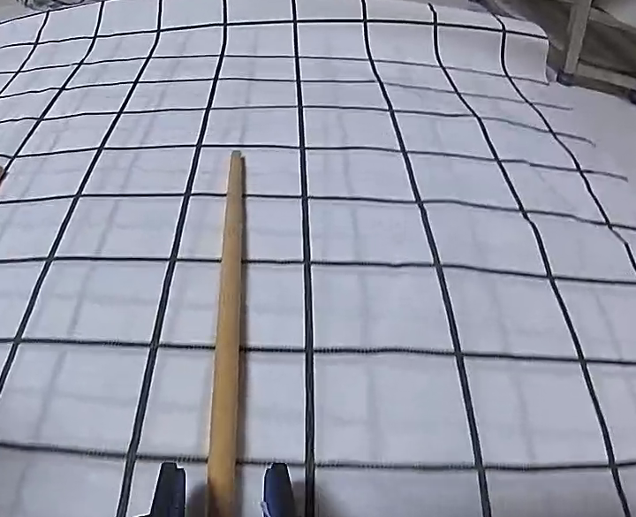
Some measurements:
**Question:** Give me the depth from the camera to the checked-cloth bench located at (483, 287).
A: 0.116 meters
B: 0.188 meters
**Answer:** B

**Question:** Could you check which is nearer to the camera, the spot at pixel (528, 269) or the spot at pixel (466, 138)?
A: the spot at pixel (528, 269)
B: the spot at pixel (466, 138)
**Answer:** A

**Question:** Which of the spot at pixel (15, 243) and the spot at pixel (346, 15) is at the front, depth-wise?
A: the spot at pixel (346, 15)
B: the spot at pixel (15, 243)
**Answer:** B

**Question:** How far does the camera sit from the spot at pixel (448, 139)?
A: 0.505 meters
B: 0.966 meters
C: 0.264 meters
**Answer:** C

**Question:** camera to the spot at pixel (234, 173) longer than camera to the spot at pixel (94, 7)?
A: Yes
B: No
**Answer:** B

